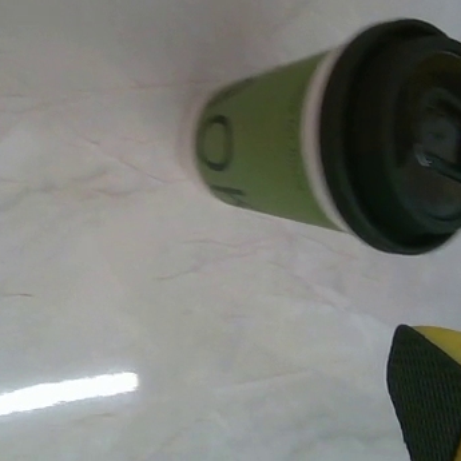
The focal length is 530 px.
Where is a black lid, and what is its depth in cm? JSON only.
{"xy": [417, 140], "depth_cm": 18.1}
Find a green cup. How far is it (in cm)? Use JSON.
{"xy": [376, 138], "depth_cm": 17.3}
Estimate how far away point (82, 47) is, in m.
0.248
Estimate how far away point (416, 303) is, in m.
0.392
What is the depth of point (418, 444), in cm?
8.4
